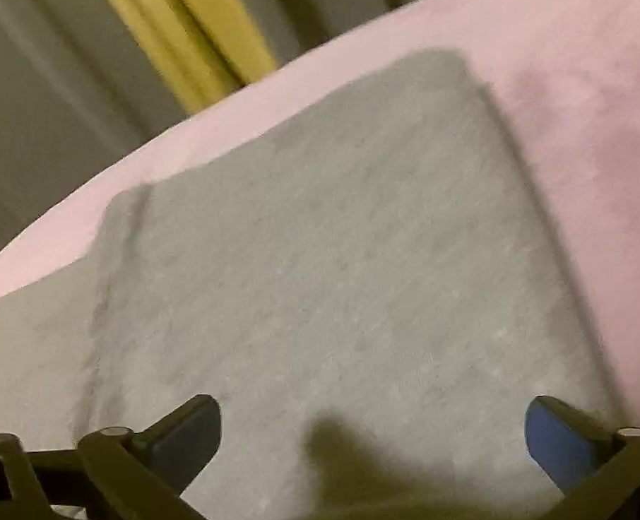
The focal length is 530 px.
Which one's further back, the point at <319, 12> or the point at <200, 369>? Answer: point at <319, 12>
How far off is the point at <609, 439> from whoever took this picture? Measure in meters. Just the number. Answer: 0.086
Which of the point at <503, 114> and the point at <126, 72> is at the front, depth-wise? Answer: point at <503, 114>
